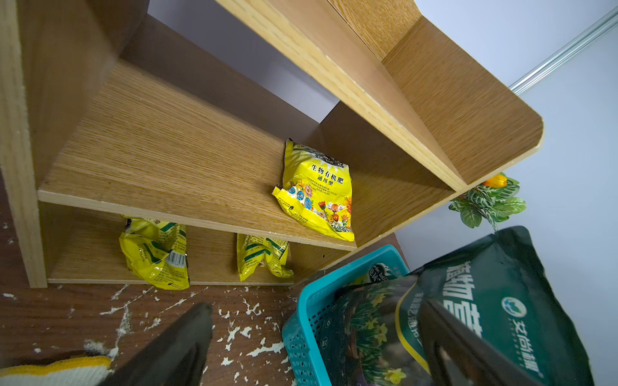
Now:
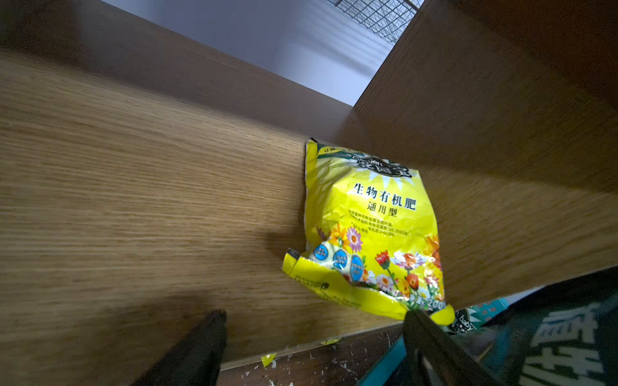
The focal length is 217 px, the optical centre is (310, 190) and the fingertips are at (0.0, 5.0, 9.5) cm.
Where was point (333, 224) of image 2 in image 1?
[299, 179]
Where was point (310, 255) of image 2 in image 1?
[286, 190]
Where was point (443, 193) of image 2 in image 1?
[362, 183]
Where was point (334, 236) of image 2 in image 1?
[299, 184]
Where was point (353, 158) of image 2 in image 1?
[313, 152]
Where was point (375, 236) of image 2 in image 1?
[319, 193]
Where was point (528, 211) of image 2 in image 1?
[395, 192]
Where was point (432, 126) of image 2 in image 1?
[358, 146]
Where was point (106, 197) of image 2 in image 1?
[186, 145]
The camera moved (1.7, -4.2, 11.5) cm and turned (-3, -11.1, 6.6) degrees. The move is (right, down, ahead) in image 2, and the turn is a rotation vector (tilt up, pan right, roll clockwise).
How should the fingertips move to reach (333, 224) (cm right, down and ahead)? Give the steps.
Match in image 1: (299, 179)
Lens distortion: small
With the camera's turn undone = (299, 179) rotated by (3, 11.1, -6.6) degrees = (339, 166)
Disparity in y = 166 − 224 = -58 px
Pixels from centre = 166 − 190 = -24 px
Depth = (focal length × move down − pixels from centre × move ahead) ÷ disparity = (217 × (-4.2) − (-24) × 11.5) ÷ (-58) = (-911.4 − (-276)) ÷ (-58) = -635.4 ÷ (-58) = 11.0 cm
Right of the camera = (x − centre x) × depth ÷ focal length = (333 − 310) × 11.0 ÷ 217 = 1.2 cm
Down from the camera = (y − centre y) × depth ÷ focal length = (224 − 190) × 11.0 ÷ 217 = 1.7 cm
From the fingertips = (right, down, depth) − fingertips = (1.2, 1.7, 11.0) − (0.0, 5.0, 9.5) = (1.2, -3.3, 1.5) cm
Between the fingers? no
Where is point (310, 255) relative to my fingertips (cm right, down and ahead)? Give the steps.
Match in image 1: (286, 190)
Lens distortion: small
With the camera's turn undone = (286, 190) rotated by (3, 11.1, -6.6) degrees = (328, 179)
Disparity in y = 179 − 255 = -76 px
Pixels from centre = 179 − 190 = -11 px
Depth = (focal length × move down − pixels from centre × move ahead) ÷ disparity = (217 × (-4.2) − (-11) × 11.5) ÷ (-76) = (-911.4 − (-126.5)) ÷ (-76) = -784.9 ÷ (-76) = 10.3 cm
Right of the camera ≈ 0.0 cm
Down from the camera ≈ 2.9 cm
From the fingertips = (right, down, depth) − fingertips = (0.0, 2.9, 10.3) − (0.0, 5.0, 9.5) = (0.0, -2.1, 0.8) cm
Between the fingers? no
